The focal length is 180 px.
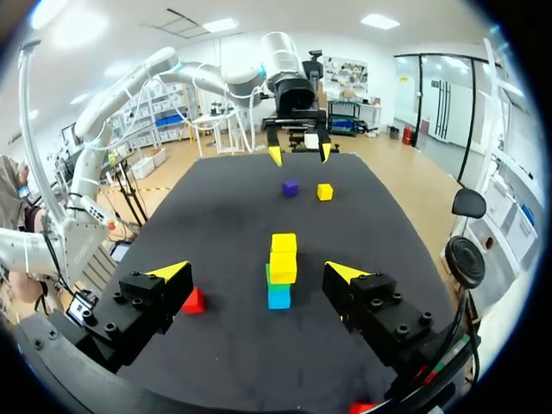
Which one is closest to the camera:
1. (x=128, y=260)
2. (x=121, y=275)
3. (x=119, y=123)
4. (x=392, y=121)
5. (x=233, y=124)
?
(x=121, y=275)

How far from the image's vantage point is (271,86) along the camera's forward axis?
0.359 metres

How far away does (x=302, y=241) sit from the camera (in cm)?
34.1

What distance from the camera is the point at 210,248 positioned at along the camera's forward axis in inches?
13.30

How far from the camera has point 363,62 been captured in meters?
2.965

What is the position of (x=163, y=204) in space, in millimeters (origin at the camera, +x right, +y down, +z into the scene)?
(-296, 12, 478)

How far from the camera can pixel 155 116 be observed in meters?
3.776

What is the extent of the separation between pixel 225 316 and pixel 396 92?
557.0 centimetres

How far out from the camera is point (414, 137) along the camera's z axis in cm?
302.4

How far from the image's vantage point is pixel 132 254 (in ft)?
1.062

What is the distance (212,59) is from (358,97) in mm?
3578

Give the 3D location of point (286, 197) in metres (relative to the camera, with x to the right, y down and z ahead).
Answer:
(0.057, -0.010, 0.465)

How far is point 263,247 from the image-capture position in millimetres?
335

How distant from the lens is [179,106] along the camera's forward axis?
359.9cm

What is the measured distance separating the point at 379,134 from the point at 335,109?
4.516 ft

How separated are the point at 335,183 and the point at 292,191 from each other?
0.143 metres

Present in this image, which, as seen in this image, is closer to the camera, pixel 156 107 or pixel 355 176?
pixel 355 176

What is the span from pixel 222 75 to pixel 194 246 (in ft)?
1.378

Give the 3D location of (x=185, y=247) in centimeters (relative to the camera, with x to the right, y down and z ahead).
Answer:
(-16.1, 9.5, 34.3)

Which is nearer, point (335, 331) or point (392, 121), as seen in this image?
point (335, 331)

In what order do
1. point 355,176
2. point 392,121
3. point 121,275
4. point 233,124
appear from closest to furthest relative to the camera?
point 121,275 → point 355,176 → point 233,124 → point 392,121

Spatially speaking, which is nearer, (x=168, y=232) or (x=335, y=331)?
(x=335, y=331)
